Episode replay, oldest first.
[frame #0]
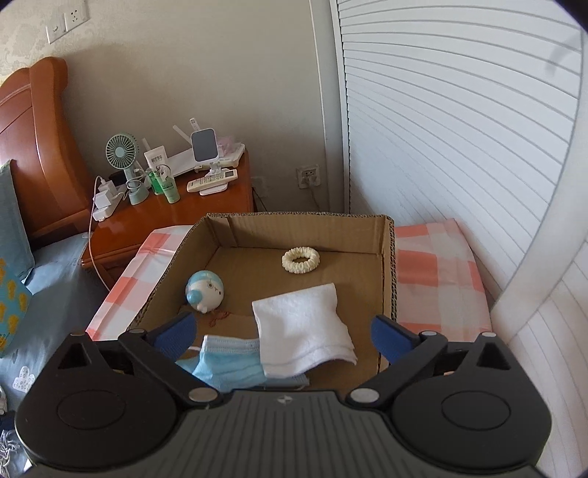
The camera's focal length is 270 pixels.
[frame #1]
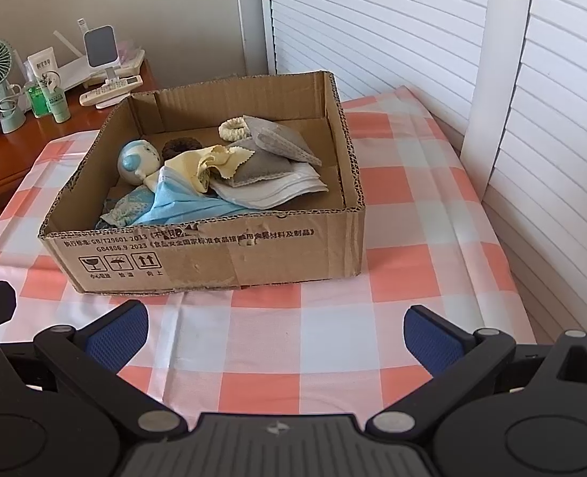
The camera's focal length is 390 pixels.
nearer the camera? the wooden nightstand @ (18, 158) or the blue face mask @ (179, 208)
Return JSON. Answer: {"estimate": "blue face mask"}
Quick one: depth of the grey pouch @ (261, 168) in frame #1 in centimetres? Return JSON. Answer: {"estimate_cm": 37.3}
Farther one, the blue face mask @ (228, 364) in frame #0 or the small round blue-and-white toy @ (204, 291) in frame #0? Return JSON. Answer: {"estimate": "small round blue-and-white toy"}
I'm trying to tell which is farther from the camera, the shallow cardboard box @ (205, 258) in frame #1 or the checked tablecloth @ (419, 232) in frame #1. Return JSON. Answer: {"estimate": "checked tablecloth"}
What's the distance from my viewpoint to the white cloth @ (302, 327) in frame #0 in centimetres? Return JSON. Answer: {"estimate_cm": 26.1}
